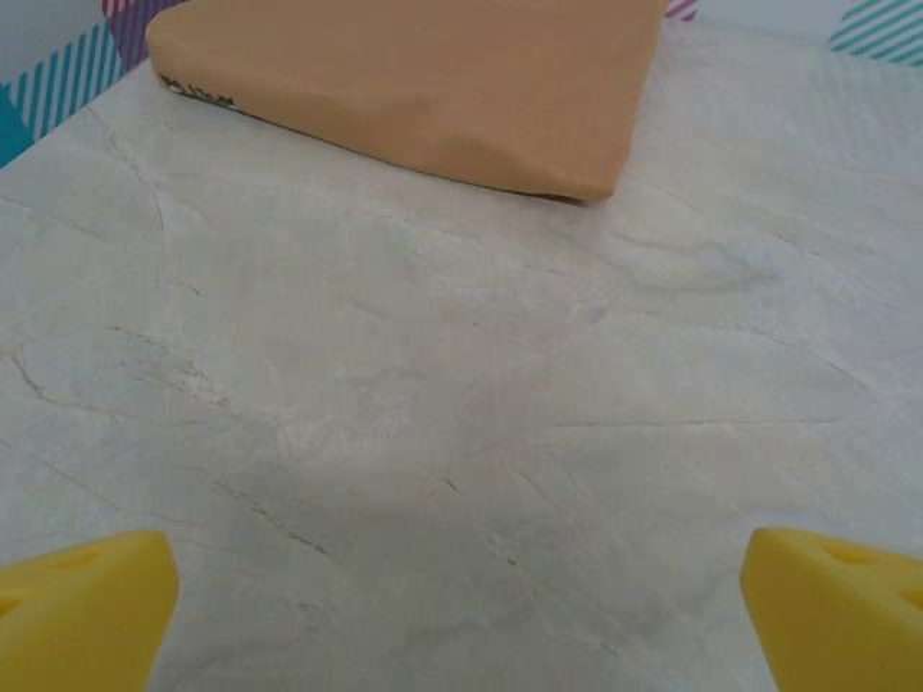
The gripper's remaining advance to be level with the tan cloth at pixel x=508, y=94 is 22 centimeters.
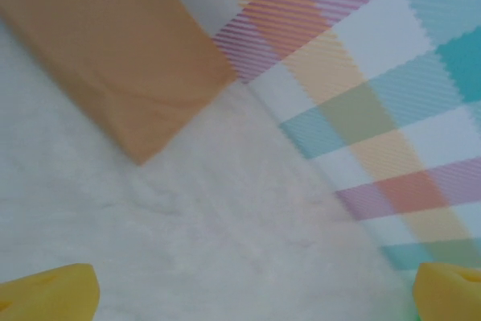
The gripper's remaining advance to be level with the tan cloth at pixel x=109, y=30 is 30 centimeters.
